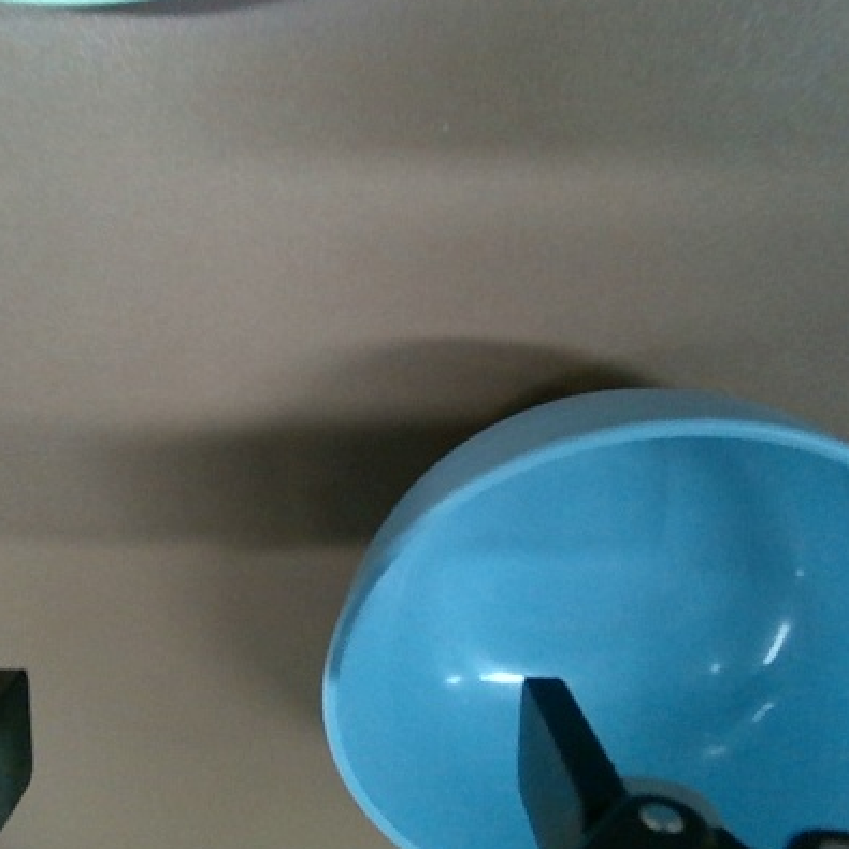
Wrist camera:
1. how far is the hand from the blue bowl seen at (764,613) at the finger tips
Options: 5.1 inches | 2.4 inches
5.1 inches
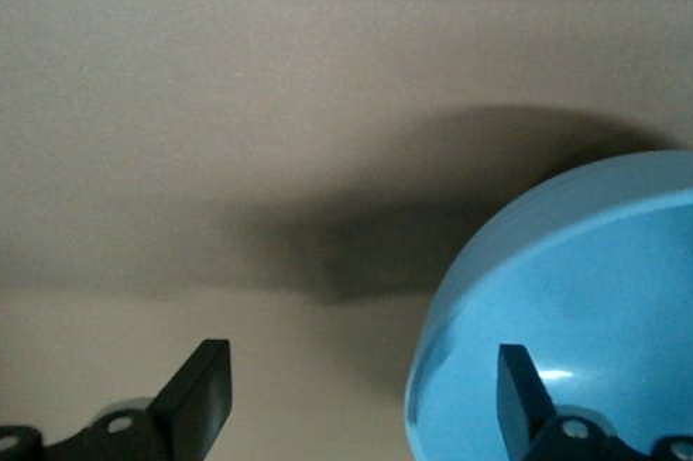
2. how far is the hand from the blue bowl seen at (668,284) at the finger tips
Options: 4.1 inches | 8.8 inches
4.1 inches
